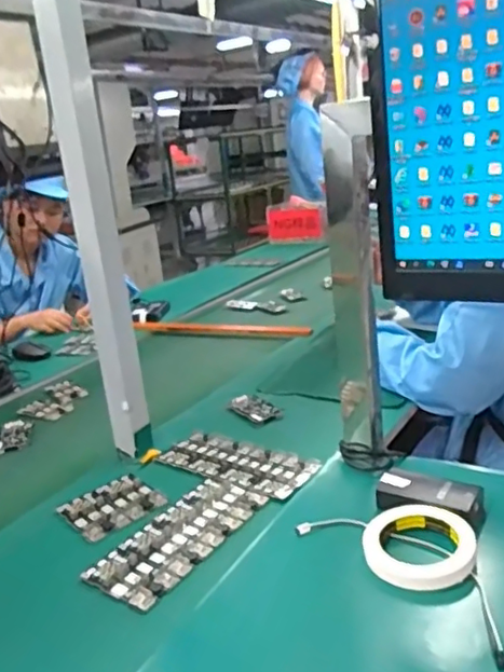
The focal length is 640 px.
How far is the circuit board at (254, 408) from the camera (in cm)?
105.7
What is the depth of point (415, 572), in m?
0.626
